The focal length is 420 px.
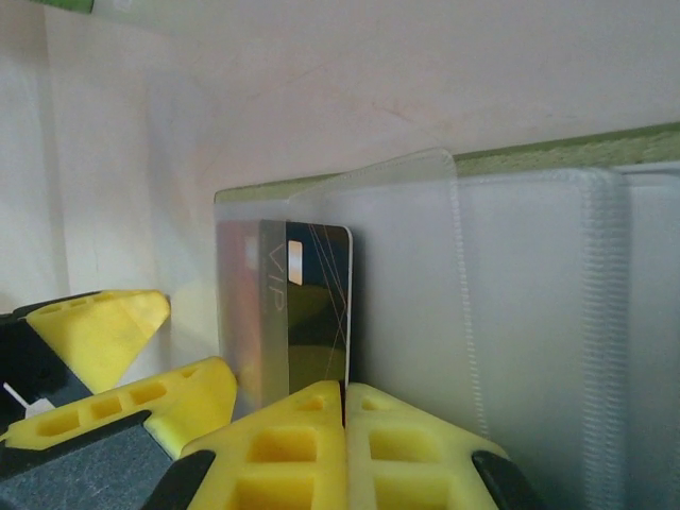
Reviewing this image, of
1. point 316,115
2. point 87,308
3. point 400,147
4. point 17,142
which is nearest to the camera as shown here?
point 400,147

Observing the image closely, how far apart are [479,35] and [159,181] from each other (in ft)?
0.631

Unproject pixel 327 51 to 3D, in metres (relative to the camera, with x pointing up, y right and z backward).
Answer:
(0.054, -0.003, -0.110)

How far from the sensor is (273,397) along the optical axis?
133mm

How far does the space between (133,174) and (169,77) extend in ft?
0.290

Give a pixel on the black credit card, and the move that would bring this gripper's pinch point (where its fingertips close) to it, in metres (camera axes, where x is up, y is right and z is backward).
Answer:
(308, 308), offset (0.019, -0.009, -0.019)

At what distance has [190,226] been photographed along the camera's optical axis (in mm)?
194

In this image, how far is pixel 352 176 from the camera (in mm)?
105

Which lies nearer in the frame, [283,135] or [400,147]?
[400,147]

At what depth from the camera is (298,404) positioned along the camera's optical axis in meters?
0.080

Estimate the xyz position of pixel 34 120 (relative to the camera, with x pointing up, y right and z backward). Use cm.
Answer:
(17.7, -40.0, -54.5)

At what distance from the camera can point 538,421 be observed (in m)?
0.072

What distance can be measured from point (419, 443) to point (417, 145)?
0.059 meters

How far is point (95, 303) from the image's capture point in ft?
0.680

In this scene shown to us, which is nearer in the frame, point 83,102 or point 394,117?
point 394,117

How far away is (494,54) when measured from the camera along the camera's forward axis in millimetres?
75

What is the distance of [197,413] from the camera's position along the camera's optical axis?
0.414ft

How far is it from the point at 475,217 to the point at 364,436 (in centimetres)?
4.4
